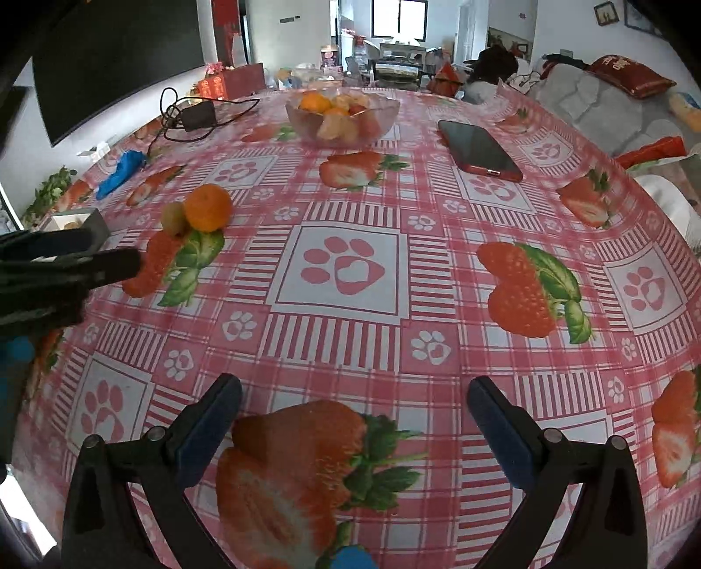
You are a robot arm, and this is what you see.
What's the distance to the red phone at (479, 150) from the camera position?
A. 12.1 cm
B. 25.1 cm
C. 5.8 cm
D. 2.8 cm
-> B
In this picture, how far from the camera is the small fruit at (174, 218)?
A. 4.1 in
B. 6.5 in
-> B
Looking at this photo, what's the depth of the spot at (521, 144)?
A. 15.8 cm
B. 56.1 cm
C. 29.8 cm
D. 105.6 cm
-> C
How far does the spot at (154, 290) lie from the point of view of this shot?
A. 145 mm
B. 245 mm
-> A
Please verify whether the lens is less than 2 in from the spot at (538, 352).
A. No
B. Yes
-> A
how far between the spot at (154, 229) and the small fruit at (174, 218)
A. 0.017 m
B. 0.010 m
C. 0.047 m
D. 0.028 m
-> C
